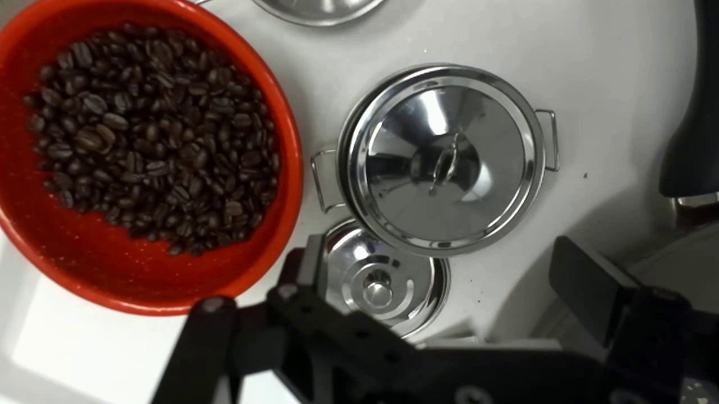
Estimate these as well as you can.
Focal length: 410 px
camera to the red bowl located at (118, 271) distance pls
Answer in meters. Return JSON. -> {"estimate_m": 0.24}
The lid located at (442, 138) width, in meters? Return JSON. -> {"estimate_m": 0.10}
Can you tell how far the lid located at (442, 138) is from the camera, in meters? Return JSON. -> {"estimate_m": 0.20}
